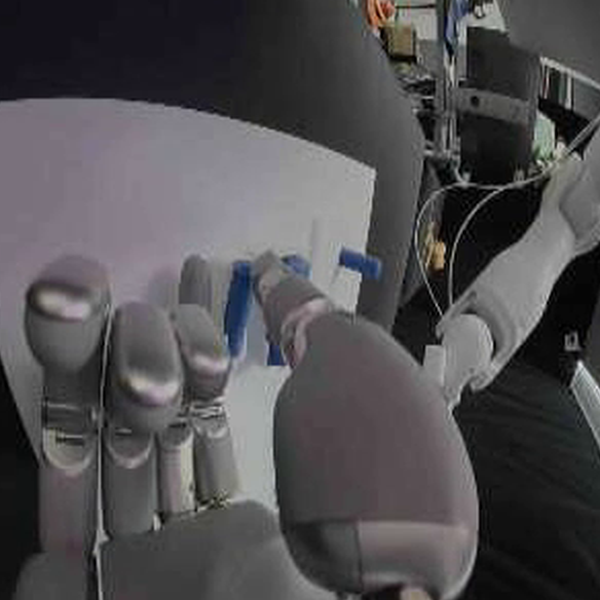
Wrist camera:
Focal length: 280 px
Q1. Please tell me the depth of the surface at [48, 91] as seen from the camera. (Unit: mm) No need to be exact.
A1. 65 mm

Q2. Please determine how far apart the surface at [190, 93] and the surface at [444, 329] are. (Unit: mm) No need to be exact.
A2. 444 mm

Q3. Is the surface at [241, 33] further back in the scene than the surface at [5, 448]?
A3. yes

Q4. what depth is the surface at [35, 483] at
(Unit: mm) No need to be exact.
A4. 78 mm

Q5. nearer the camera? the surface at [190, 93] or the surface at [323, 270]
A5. the surface at [190, 93]

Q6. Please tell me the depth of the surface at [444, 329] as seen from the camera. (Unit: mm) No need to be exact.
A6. 434 mm

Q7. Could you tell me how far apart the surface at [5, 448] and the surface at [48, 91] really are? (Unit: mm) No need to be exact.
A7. 123 mm

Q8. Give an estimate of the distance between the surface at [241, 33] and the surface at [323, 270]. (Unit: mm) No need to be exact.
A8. 179 mm

